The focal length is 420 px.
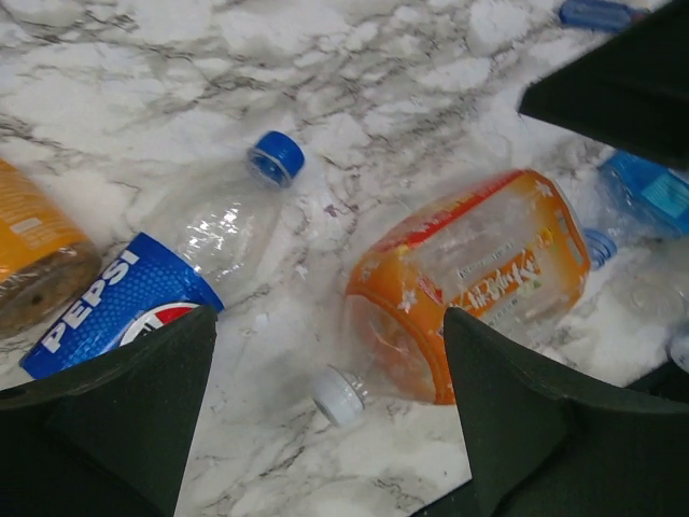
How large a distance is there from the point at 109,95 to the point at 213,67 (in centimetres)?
6.5

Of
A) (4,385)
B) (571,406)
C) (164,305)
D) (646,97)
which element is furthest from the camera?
(4,385)

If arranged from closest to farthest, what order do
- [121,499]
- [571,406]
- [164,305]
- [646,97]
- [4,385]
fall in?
[571,406] < [121,499] < [646,97] < [164,305] < [4,385]

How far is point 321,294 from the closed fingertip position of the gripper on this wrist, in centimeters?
12.7

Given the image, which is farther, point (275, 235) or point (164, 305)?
point (275, 235)

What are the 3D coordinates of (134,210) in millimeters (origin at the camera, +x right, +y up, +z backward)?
(-124, 31, -243)

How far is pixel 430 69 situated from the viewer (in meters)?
0.330

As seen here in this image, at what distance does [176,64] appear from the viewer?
263 mm

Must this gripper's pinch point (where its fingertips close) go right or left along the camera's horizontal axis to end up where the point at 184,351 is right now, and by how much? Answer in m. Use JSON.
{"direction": "left", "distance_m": 0.041}

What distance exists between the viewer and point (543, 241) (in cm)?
25.1

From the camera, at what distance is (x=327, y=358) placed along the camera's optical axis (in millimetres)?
271

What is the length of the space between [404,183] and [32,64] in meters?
0.237

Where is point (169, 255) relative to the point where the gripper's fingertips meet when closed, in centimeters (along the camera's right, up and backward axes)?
(-7.7, 2.3, -4.9)

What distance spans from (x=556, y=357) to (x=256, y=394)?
23.6 cm

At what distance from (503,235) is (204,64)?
0.215m

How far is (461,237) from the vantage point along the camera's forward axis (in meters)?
0.237

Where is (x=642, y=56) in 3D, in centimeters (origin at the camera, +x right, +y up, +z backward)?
(11.3, 8.0, -16.0)

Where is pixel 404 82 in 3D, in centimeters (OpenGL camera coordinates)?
(4.3, 13.8, -32.0)

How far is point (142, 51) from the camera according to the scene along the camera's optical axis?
0.256 m

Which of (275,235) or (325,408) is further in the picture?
(275,235)

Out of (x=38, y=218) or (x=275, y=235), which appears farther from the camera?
(x=275, y=235)

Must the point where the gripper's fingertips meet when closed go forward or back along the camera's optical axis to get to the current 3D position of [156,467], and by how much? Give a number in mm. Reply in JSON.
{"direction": "back", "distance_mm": 45}

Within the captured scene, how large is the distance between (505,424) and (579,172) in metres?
0.347

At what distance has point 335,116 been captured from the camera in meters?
0.296

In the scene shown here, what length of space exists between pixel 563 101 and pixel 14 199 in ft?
0.798

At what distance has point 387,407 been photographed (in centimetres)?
28.1

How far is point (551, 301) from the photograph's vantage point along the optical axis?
0.836ft
